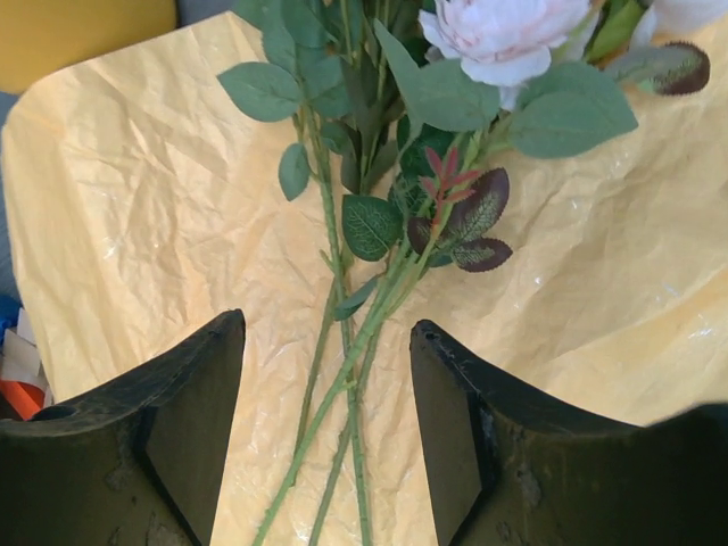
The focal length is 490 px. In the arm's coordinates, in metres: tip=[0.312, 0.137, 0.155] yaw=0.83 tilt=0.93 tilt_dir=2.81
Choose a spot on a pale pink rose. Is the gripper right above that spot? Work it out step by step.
Pale pink rose: at (501, 34)
Going straight down, the gripper lands at: (447, 292)
Offset right in the picture: about 0.039 m
Offset up in the picture: about 0.104 m
Picture right, in the arm's axes = (cos(yaw), sin(yaw)) = (cos(0.83), sin(0.83)) = (0.675, 0.738)
Picture up, in the arm's axes = (-sin(yaw), cos(yaw)) = (-0.738, 0.675)
Move = offset right * picture right + offset up * picture up = 0.039 * (0.675, 0.738) + 0.104 * (-0.738, 0.675) = (-0.050, 0.099) m
New position = tip + move = (0.312, 0.137) + (-0.050, 0.099) = (0.262, 0.236) m
Length of the move = sqrt((-0.050)^2 + 0.099^2) = 0.111 m
Lined up (within 0.02 m)? 0.111 >= 0.02, so no
